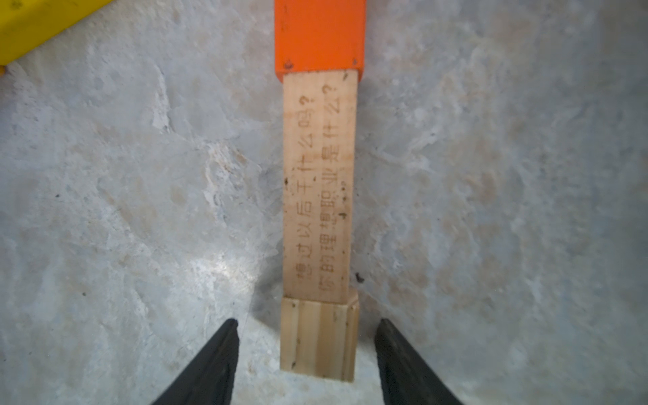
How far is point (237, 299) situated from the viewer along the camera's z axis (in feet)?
0.348

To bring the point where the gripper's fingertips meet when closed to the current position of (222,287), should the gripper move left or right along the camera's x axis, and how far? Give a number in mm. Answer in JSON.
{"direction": "left", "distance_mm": 41}

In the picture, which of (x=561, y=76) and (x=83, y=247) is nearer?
(x=561, y=76)

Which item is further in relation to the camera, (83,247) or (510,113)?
(83,247)

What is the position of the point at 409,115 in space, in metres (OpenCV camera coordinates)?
(0.037, -0.030, 0.084)

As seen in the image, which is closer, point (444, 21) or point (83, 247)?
point (444, 21)

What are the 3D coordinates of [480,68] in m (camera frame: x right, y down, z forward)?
(0.060, -0.044, 0.079)

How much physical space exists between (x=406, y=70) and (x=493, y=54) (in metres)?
0.028

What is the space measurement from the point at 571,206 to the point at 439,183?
0.045m

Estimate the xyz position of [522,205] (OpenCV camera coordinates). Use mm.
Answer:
(78, 1, 83)

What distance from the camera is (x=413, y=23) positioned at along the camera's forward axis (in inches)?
3.15

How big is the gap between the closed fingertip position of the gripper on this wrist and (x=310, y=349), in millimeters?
8

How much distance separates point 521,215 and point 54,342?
23.8cm

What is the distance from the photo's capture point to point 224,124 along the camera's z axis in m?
0.096

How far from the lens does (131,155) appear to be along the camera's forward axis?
105 millimetres

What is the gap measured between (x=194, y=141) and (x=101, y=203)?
5.9 centimetres

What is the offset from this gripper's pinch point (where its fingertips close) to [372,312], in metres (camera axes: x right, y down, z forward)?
(0.026, -0.007, 0.002)

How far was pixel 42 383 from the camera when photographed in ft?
0.441

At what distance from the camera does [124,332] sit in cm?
11.9

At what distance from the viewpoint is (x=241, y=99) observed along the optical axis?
9.3cm

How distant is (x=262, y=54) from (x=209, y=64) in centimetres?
2.3

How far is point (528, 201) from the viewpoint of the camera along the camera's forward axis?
0.270ft

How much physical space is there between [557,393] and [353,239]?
0.098 metres

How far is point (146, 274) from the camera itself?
0.368 ft

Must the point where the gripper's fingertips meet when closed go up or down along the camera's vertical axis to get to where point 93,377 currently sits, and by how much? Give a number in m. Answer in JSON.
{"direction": "down", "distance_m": 0.041}
